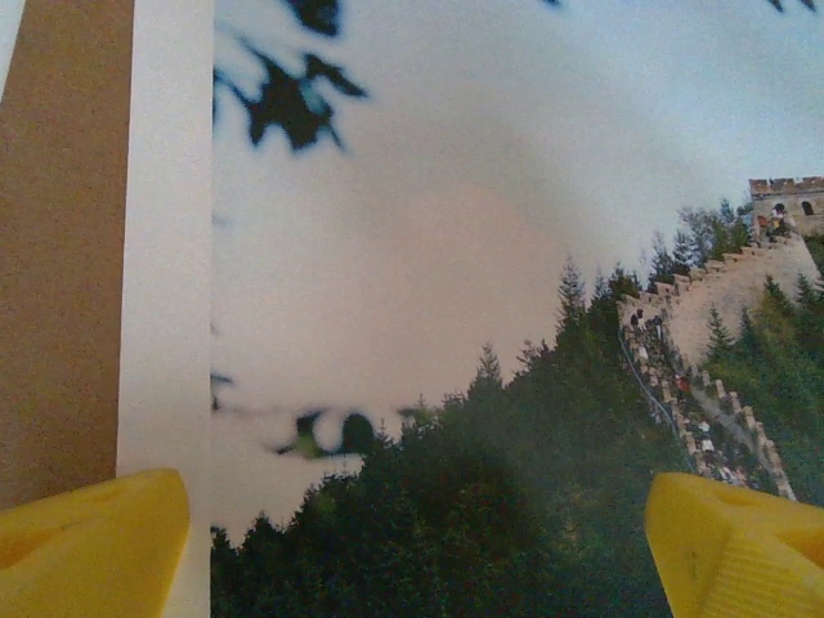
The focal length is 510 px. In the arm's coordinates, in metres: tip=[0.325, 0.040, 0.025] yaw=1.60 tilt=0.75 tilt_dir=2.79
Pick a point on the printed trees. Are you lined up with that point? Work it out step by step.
Printed trees: at (489, 489)
Where the gripper would land if lowered straight down: (393, 488)
Gap right in the image ≈ 0.023 m
Gap up in the image ≈ -0.001 m
Image right, in the arm's axes = (cos(yaw), sin(yaw)) = (cos(1.60), sin(1.60)) = (-0.029, 1.000)
Image up, in the arm's axes = (-sin(yaw), cos(yaw)) = (-1.000, -0.029)
Move = gap right × image right + gap up × image up = 0.023 × (-0.029, 1.000) + (-0.001) × (-1.000, -0.029) = (0.000, 0.023) m
New position = tip + move = (0.325, 0.040) + (0.000, 0.023) = (0.325, 0.063) m
Distance to move = √(0.000² + 0.023²) = 0.023 m
Lined up (within 0.02 m)? 0.023 ≥ 0.02, so no
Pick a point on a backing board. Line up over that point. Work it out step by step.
Backing board: at (58, 258)
Where the gripper would land if lowered straight down: (393, 488)
Gap right in the image ≈ -0.067 m
Gap up in the image ≈ 0.045 m
Image right, in the arm's axes = (cos(yaw), sin(yaw)) = (cos(1.60), sin(1.60)) = (-0.029, 1.000)
Image up, in the arm's axes = (-sin(yaw), cos(yaw)) = (-1.000, -0.029)
Move = gap right × image right + gap up × image up = -0.067 × (-0.029, 1.000) + 0.045 × (-1.000, -0.029) = (-0.043, -0.068) m
New position = tip + move = (0.325, 0.040) + (-0.043, -0.068) = (0.282, -0.028) m
Distance to move = √((-0.043)² + (-0.068)²) = 0.080 m
Lined up before moving (within 0.02 m)? 0.080 ≥ 0.02, so no
